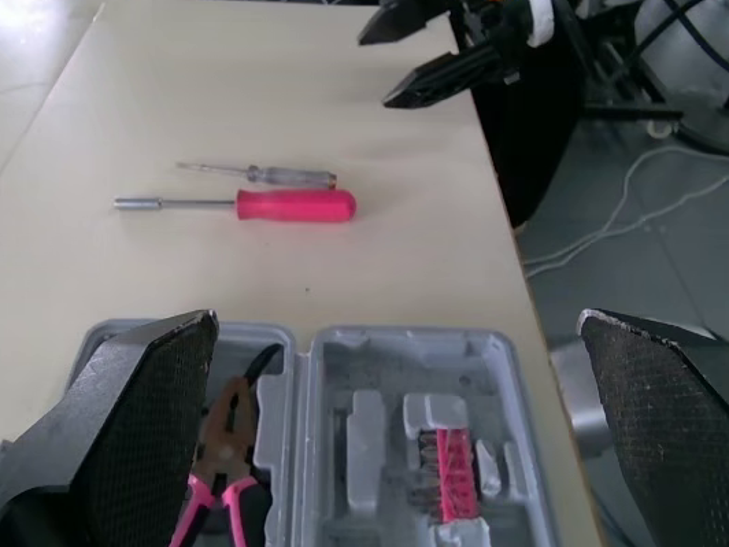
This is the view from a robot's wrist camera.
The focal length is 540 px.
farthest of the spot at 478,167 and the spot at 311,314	spot at 478,167
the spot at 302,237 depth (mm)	386
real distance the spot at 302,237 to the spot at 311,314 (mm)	68
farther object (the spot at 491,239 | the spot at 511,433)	spot at 491,239
